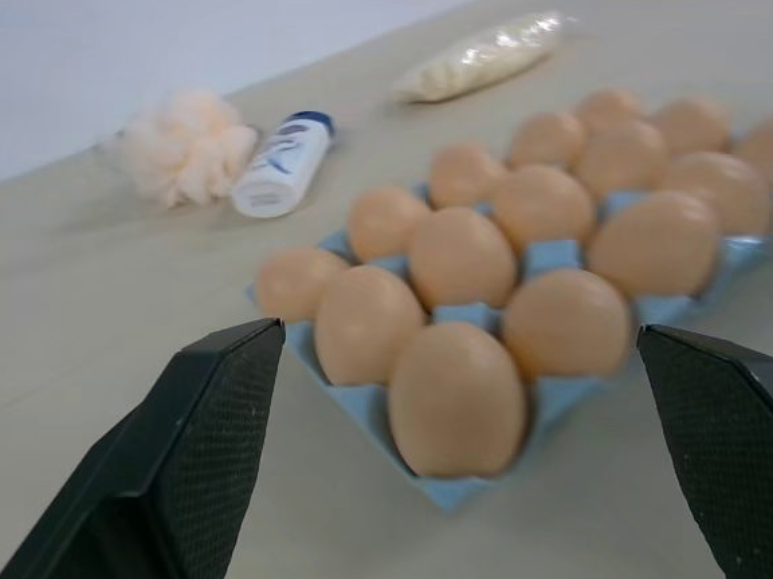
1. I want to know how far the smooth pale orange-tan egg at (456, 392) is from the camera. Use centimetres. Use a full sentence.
The smooth pale orange-tan egg at (456, 392) lies at roughly 14.5 cm from the camera.
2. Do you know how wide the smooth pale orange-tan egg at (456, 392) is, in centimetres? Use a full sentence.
A grasp on the smooth pale orange-tan egg at (456, 392) requires a jaw opening of about 3.9 cm.
